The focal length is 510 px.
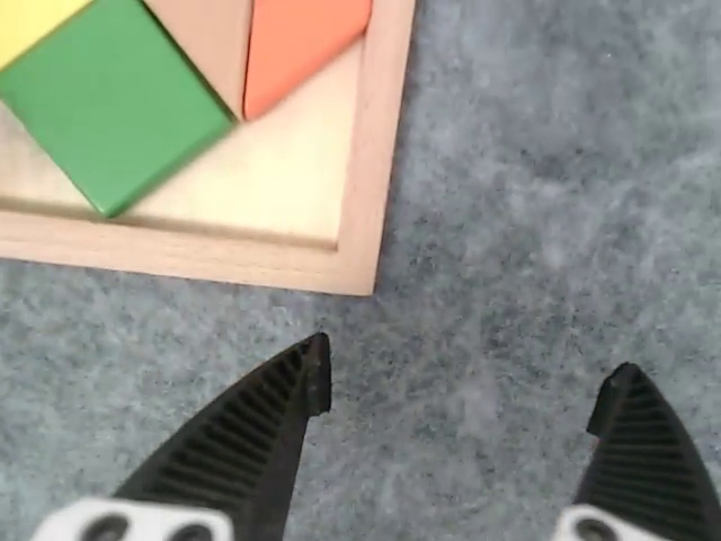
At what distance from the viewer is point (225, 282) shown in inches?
5.09

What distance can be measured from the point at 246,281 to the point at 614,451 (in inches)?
3.32

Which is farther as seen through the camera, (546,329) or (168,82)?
(546,329)

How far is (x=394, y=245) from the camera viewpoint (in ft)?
0.438

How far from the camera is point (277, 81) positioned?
0.117 meters

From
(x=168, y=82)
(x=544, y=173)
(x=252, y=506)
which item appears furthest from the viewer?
(x=544, y=173)

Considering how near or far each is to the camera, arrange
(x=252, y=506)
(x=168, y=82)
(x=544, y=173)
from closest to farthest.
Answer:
(x=252, y=506), (x=168, y=82), (x=544, y=173)

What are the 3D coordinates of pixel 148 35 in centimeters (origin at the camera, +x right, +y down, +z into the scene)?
(-4.9, -5.2, 11.2)

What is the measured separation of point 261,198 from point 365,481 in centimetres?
8.2

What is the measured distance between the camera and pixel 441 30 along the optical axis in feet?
0.418

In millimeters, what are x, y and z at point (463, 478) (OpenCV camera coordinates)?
(26, 59, 145)

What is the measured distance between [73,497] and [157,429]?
0.092 ft

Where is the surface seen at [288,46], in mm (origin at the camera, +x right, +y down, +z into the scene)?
(-19, -51, 116)

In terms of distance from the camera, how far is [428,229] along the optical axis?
5.27 inches

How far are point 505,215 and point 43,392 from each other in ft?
0.414

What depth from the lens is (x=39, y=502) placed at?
0.429ft

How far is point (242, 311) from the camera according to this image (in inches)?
5.15

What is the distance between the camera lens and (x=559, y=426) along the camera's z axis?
0.146 m

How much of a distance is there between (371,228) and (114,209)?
5.9 centimetres

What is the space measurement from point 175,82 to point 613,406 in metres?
0.116

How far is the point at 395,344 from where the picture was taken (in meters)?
0.137

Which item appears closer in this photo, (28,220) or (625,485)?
(625,485)
